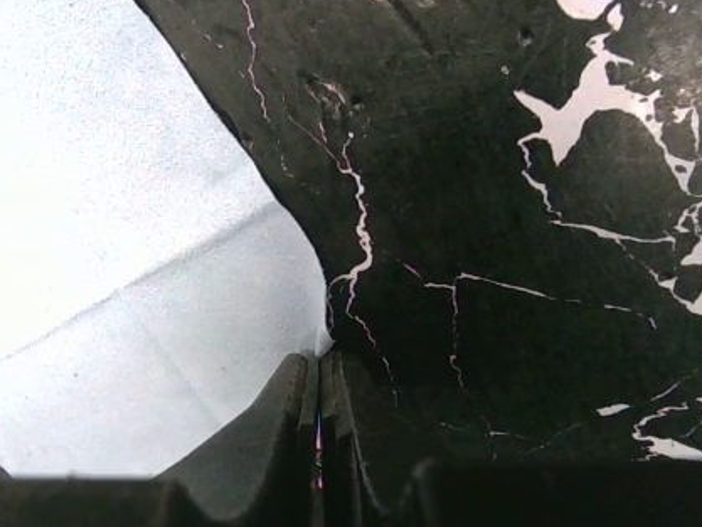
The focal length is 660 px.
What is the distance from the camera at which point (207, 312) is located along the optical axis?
0.154m

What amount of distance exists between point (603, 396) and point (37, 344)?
0.142 m

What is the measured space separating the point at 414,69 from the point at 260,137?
0.033 metres

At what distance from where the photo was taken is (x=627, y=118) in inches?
4.38

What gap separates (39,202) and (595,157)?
120mm

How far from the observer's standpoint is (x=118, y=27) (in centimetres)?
12.7

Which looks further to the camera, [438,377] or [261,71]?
[438,377]

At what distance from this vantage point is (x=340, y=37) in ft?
0.384

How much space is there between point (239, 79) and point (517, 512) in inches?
4.15

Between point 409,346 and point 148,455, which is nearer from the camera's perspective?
point 409,346

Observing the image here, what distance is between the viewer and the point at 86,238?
153mm

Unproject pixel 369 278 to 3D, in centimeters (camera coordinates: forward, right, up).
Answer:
(13.9, 0.4, -0.3)

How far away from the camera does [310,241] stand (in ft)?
0.453

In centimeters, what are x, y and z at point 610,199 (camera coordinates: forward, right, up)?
(11.8, 4.6, 1.1)

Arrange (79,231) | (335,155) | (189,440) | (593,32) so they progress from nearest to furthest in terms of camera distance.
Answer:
(593,32), (335,155), (79,231), (189,440)

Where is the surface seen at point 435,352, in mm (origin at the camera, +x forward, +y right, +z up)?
(143, 18, -19)

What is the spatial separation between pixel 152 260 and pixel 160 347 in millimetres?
25

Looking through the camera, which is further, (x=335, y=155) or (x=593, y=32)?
(x=335, y=155)

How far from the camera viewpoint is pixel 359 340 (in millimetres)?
147

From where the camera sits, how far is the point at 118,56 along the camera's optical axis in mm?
129

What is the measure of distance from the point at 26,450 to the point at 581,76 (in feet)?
0.613

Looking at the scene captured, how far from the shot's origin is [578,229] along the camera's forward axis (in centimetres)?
12.2

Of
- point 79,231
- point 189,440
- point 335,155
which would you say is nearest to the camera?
point 335,155
